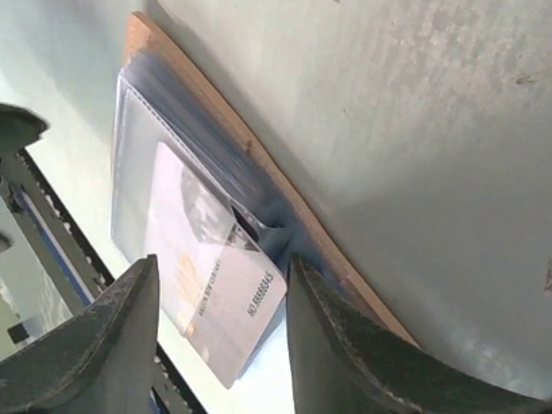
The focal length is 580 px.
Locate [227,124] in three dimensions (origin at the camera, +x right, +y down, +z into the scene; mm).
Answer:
(-13, -22, 157)

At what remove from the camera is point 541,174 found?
0.312 ft

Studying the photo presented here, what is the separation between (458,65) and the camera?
3.89 inches

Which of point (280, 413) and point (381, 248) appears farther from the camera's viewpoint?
point (280, 413)

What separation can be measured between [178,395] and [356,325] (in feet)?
0.775

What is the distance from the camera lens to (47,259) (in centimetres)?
45.8

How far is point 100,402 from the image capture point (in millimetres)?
74

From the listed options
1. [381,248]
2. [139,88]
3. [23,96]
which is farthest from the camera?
[23,96]

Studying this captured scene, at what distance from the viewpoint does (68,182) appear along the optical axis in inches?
13.02

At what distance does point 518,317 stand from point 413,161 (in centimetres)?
3.4

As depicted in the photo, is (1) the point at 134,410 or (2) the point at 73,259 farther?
(2) the point at 73,259

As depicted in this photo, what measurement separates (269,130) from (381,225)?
3.9 centimetres

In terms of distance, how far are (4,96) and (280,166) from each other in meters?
0.301

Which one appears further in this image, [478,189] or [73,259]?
[73,259]

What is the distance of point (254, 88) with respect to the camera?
0.483 ft

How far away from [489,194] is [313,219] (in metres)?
0.052

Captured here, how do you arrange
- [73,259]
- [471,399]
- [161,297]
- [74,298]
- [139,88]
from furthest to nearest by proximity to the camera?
1. [74,298]
2. [73,259]
3. [161,297]
4. [139,88]
5. [471,399]

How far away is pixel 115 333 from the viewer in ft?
0.302

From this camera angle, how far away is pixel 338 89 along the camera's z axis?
0.406 ft

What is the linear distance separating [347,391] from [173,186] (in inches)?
3.99

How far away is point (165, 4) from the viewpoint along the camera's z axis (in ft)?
0.545

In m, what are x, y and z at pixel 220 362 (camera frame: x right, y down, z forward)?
(-0.019, 0.053, 0.199)

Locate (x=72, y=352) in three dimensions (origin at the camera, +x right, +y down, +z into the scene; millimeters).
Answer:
(-30, 22, 84)
